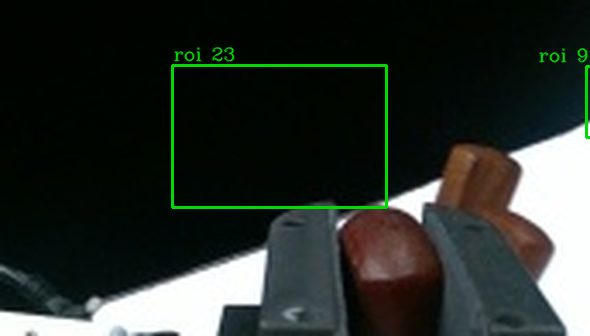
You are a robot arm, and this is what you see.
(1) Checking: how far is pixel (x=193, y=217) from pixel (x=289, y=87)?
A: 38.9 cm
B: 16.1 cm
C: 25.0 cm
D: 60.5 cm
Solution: C
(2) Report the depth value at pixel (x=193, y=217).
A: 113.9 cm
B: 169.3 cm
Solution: A
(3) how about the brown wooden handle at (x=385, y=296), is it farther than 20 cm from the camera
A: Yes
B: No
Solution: B
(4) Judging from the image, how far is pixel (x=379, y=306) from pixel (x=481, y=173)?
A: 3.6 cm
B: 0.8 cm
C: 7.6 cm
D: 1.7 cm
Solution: C
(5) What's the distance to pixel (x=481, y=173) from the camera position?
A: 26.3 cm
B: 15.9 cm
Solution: B
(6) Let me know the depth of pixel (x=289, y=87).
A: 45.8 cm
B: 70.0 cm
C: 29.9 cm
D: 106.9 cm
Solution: D
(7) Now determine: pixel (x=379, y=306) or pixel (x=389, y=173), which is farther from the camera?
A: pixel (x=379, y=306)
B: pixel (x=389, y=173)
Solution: B
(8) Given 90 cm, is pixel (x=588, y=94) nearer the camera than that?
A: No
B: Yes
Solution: A
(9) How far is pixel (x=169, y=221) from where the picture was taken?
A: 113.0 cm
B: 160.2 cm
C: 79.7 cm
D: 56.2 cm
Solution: A
